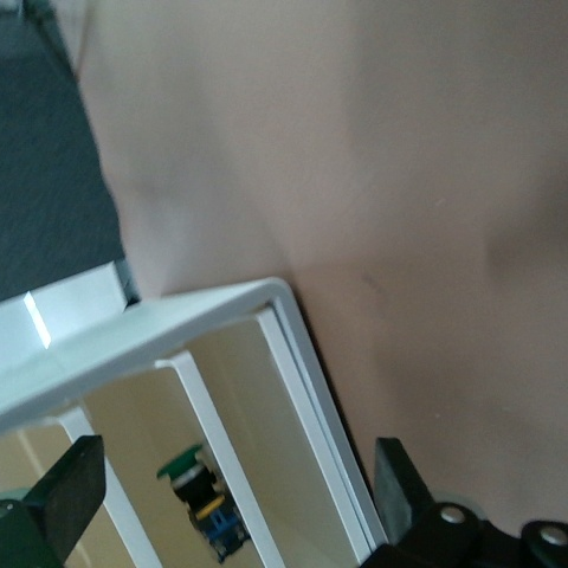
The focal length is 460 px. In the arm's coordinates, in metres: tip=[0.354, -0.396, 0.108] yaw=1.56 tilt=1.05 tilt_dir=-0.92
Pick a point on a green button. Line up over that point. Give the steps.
Green button: at (197, 495)
Spot straight below the gripper: (441, 328)
Error right in the image ≈ -0.089 m
Error up in the image ≈ -0.168 m
Image right, in the arm's axes = (cos(yaw), sin(yaw)) = (cos(1.56), sin(1.56)) = (0.011, 1.000)
Image up, in the arm's axes = (-sin(yaw), cos(yaw)) = (-1.000, 0.011)
Move = error right · image right + error up · image up = -0.089 · (0.011, 1.000) + (-0.168) · (-1.000, 0.011) = (0.167, -0.091) m
Target = tip + move = (0.354, -0.396) + (0.167, -0.091) = (0.521, -0.487) m
Distance to move = √(0.167² + (-0.091)²) = 0.190 m
Lined up to begin with (within 0.02 m)? 0.190 ≥ 0.02, so no
